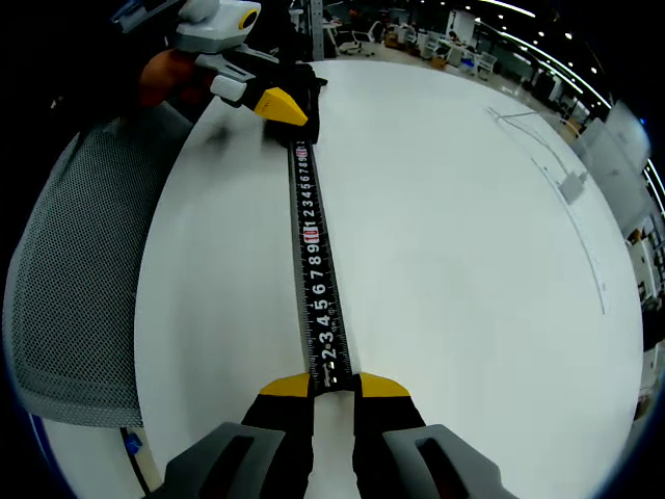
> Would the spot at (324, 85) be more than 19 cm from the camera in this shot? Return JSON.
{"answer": true}
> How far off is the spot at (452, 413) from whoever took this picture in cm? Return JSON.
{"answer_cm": 10.8}
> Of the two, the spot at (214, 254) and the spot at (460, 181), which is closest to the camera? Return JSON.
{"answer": "spot at (214, 254)"}
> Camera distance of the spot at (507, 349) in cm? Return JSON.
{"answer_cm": 12.3}
